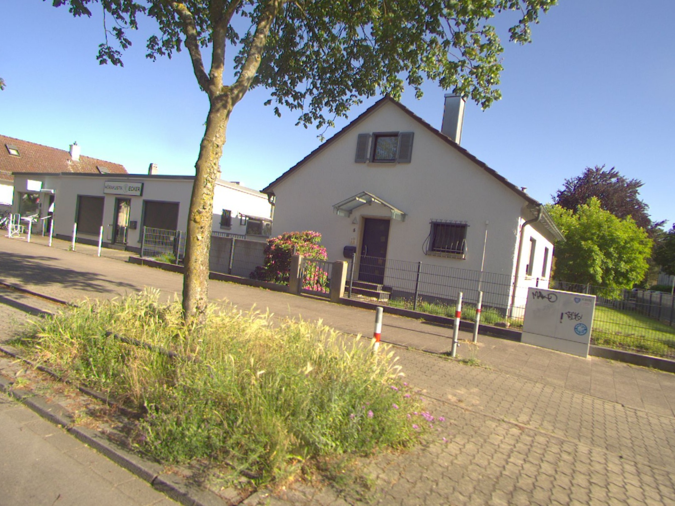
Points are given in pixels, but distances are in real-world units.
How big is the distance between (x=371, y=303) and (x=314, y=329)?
4261mm

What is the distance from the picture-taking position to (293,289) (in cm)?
1110

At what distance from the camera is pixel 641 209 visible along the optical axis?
1573 inches

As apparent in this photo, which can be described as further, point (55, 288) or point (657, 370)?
point (55, 288)

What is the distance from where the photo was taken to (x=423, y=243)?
40.4 ft

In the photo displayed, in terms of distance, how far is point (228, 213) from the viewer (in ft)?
60.4

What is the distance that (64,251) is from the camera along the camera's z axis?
17417 mm

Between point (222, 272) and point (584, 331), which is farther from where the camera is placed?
point (222, 272)

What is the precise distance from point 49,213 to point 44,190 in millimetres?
2866

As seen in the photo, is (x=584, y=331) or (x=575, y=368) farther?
(x=584, y=331)

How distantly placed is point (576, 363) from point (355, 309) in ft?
15.7

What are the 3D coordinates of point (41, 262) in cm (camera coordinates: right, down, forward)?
(-906, 28, 1322)

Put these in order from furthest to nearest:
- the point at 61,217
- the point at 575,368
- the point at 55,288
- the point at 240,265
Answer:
1. the point at 61,217
2. the point at 240,265
3. the point at 55,288
4. the point at 575,368

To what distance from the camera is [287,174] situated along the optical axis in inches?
589

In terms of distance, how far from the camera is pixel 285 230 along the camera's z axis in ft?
49.6

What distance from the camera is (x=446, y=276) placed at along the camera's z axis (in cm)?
1181

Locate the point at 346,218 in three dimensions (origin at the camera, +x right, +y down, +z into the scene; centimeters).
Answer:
(32, -111, 1374)

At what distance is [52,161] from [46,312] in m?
33.9

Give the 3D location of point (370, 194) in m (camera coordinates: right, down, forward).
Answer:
(1.06, -1.81, 13.33)

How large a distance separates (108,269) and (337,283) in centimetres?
773

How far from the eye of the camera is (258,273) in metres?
12.9

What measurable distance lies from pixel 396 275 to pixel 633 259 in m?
17.3

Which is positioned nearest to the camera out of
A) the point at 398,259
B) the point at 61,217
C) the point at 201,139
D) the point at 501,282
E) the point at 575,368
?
the point at 201,139
